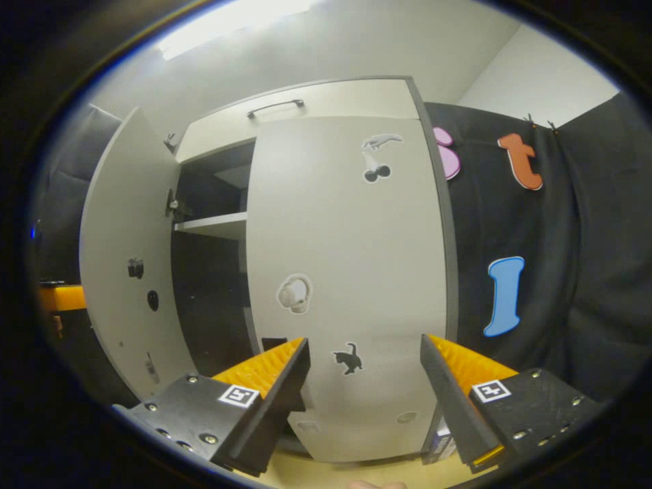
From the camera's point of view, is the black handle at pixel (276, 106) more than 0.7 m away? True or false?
False
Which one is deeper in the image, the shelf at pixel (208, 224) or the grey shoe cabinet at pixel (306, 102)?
shelf
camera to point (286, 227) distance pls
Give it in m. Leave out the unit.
0.26
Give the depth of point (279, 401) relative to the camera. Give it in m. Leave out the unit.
0.08
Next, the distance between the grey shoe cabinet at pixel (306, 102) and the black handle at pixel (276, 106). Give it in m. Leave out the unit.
0.06
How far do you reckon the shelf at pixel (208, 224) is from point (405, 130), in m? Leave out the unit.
0.40
